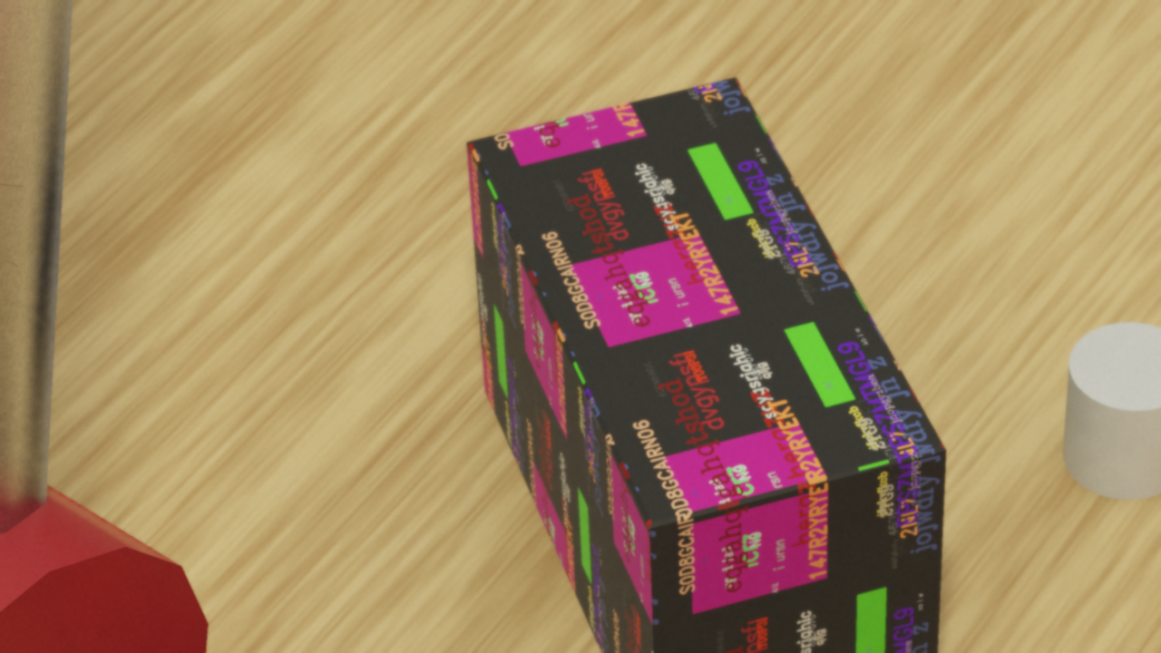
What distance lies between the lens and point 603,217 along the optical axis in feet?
2.680

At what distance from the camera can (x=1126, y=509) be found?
0.856 meters

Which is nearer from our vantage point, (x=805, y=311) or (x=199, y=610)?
(x=199, y=610)

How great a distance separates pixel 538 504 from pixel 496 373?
3.2 centimetres

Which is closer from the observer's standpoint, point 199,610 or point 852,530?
point 199,610

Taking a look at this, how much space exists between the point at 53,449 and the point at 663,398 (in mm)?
173

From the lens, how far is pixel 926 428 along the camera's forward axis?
768 millimetres

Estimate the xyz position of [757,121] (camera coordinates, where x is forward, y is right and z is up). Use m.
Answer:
(0.837, 0.038, 0.044)

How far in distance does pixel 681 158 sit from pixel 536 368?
5.5cm

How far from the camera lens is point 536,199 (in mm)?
822

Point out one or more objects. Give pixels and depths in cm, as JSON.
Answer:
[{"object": "box", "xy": [700, 388], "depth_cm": 77.8}]

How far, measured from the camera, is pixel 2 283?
0.598m

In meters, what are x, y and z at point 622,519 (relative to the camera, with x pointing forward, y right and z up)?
(0.774, 0.008, -0.039)

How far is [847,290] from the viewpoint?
2.617ft

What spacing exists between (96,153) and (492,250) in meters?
0.158

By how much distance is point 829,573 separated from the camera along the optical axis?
77.8 centimetres

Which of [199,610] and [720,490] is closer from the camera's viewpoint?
[199,610]

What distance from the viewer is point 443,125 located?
0.959 m
